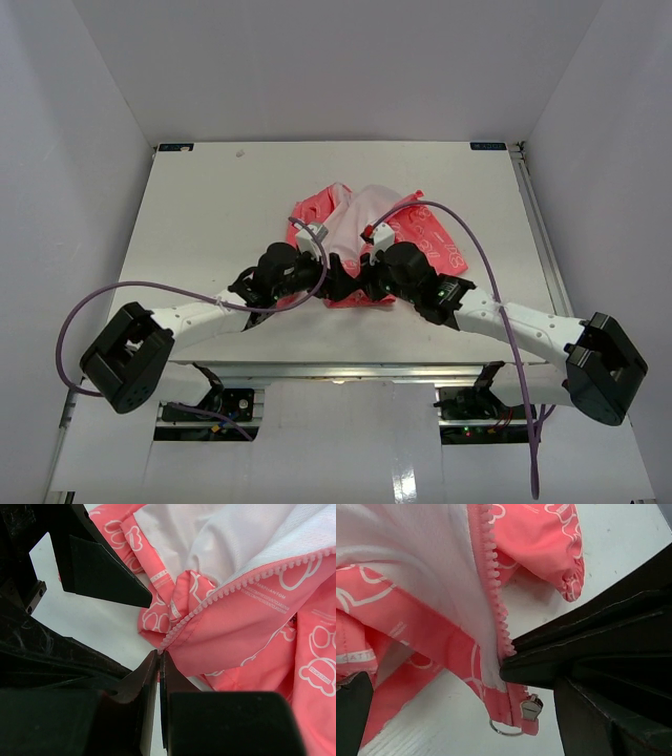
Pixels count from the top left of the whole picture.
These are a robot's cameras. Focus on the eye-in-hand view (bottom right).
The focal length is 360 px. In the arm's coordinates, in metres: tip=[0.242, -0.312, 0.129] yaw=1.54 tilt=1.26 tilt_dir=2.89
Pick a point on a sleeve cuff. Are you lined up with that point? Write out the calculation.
Sleeve cuff: pixel (572, 584)
Where the gripper would land if it went straight down: (375, 707)
Offset right in the picture: about 0.157 m
Offset up in the picture: about 0.117 m
Picture right, in the arm's axes = (cos(yaw), sin(yaw)) = (cos(1.54), sin(1.54)) = (0.031, 1.000)
Picture up, in the arm's axes = (-sin(yaw), cos(yaw)) = (-1.000, 0.031)
Move = offset right * picture right + offset up * picture up = 0.157 * (0.031, 1.000) + 0.117 * (-1.000, 0.031) = (-0.112, 0.161) m
Target = tip + move = (0.242, -0.312) + (-0.112, 0.161) = (0.130, -0.151) m
Length of the move = sqrt((-0.112)^2 + 0.161^2) = 0.196 m
Lined up (within 0.02 m)? 0.196 >= 0.02, so no
